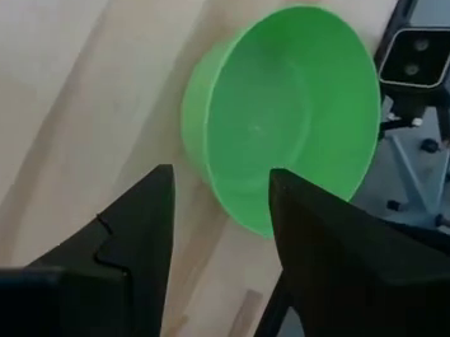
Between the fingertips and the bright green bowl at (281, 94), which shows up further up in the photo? the bright green bowl at (281, 94)
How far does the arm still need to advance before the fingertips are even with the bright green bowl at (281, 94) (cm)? 16.5
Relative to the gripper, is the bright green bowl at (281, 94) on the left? no
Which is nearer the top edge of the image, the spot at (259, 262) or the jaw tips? the jaw tips
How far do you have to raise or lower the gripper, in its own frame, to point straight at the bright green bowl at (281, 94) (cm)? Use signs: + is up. -2.7
